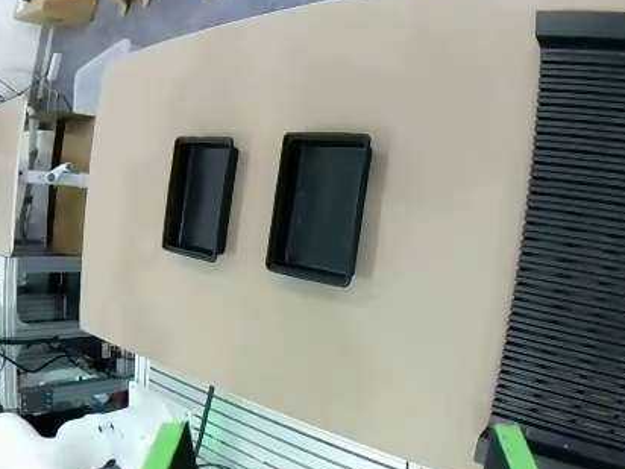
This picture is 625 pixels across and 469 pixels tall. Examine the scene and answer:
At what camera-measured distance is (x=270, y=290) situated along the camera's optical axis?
775 mm

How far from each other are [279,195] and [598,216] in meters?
0.413

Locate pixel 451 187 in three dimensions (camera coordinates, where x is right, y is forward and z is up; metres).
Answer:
(0.159, 0.610, 0.056)

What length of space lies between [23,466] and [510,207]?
88.9 cm

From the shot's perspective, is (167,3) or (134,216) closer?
(134,216)

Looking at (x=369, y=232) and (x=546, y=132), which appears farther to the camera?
(x=369, y=232)

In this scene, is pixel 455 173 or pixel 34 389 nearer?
pixel 455 173

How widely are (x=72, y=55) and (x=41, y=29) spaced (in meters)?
0.592

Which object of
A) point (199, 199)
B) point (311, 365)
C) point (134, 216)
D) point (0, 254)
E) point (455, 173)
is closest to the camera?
point (455, 173)

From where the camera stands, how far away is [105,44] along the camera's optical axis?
280.4 centimetres

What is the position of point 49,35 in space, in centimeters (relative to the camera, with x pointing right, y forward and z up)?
(-185.8, 336.8, 143.9)

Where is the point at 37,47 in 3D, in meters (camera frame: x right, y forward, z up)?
(-1.940, 3.352, 1.353)

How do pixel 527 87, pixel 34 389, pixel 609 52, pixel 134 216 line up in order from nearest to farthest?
pixel 609 52, pixel 527 87, pixel 134 216, pixel 34 389

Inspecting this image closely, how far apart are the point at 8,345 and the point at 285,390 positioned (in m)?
1.600

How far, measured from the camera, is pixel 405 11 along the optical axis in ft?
2.157

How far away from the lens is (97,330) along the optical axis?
1082mm

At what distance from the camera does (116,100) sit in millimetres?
1075

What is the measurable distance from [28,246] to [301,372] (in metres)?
2.150

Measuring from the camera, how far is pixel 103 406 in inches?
101.33

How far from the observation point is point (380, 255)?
667 mm

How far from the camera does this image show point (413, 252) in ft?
2.091

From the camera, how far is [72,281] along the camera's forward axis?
255.2cm

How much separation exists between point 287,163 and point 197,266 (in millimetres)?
258
